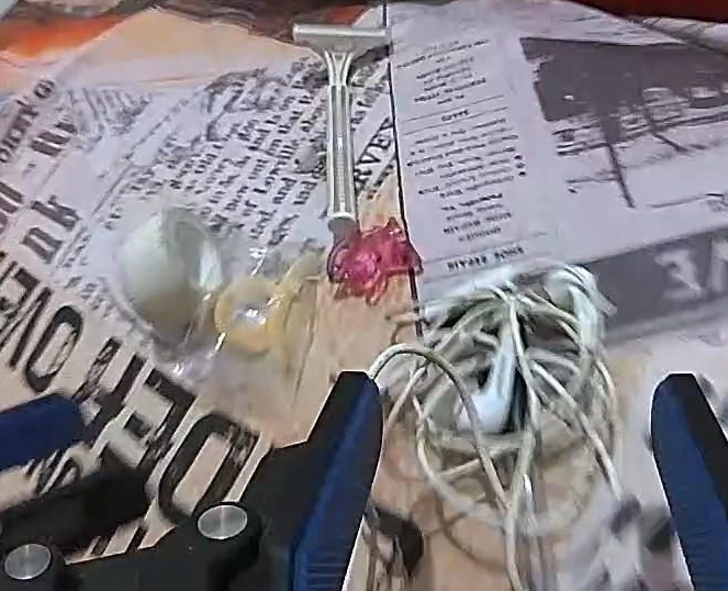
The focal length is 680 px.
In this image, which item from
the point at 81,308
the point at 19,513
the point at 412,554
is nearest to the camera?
the point at 19,513

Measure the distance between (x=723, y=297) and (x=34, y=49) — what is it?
1.723 ft

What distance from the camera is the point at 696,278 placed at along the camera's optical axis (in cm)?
16.8

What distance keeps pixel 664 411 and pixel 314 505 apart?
0.064 meters

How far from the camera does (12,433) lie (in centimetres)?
18.6

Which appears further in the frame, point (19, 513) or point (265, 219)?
point (265, 219)

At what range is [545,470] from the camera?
0.162 m

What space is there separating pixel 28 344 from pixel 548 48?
10.21 inches

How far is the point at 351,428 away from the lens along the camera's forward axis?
0.344 ft

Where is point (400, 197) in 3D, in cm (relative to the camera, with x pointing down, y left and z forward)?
(-3.3, -1.2, 23.0)

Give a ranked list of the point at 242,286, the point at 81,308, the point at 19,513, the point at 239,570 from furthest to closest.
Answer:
the point at 81,308
the point at 242,286
the point at 19,513
the point at 239,570

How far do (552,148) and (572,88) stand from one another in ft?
0.094

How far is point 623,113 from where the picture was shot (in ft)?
0.675

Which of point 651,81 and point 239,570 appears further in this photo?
point 651,81

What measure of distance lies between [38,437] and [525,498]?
145 mm

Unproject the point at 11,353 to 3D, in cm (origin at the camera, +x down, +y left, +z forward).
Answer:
(3.0, 16.9, 29.0)

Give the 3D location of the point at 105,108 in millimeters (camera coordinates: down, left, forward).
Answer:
(-106, 160, 377)

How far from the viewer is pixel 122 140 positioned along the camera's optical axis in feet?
1.130

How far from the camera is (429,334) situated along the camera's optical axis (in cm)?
19.7

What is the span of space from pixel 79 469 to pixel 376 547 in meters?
0.125

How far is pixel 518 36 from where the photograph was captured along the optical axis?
0.250 m

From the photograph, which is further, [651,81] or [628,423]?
[651,81]

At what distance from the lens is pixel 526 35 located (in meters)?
0.249
